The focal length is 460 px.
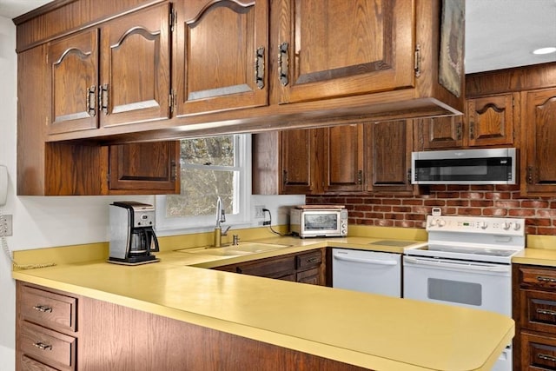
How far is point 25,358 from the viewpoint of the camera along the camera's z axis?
2.49 m

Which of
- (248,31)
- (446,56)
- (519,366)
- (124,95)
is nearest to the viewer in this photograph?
(446,56)

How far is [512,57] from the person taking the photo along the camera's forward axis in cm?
319

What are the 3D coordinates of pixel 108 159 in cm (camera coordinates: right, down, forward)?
(-97, -15, 266)

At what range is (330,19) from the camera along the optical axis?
1523 mm

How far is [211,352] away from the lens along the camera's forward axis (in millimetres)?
1674

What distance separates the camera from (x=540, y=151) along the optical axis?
3285 mm

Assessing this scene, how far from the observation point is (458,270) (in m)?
3.27

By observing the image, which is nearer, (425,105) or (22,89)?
(425,105)

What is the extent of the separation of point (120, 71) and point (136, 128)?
0.29 m

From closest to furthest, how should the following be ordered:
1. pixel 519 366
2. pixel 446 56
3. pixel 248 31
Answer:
pixel 446 56, pixel 248 31, pixel 519 366

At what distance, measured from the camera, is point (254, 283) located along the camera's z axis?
212 centimetres

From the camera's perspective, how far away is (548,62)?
3270 millimetres

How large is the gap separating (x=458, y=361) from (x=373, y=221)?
3.21 m

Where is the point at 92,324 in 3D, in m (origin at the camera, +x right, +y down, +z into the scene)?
(-0.84, 0.63, 2.11)

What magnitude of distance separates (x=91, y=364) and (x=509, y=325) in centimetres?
175

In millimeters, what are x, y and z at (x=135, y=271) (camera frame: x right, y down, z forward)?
(-762, 458, 2477)

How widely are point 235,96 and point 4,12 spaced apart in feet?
5.29

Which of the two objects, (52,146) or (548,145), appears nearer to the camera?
(52,146)

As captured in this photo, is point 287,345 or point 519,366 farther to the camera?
point 519,366

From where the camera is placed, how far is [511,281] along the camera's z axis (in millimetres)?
3084

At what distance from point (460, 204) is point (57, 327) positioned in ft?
10.3

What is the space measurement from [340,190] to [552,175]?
165 cm
